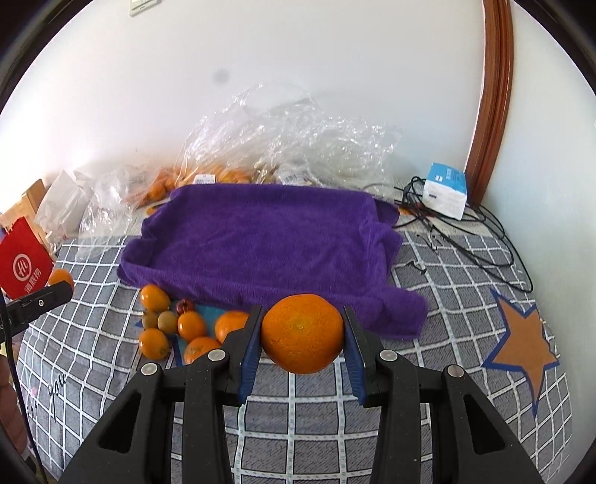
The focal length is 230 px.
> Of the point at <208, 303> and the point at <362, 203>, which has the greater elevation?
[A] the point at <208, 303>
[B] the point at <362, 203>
[B] the point at <362, 203>
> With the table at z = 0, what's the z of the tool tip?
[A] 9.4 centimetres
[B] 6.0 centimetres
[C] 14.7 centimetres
[A] 9.4 centimetres
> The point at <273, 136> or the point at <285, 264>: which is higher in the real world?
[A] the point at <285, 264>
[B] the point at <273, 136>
[B] the point at <273, 136>
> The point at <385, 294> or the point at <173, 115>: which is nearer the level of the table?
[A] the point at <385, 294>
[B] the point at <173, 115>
[A] the point at <385, 294>
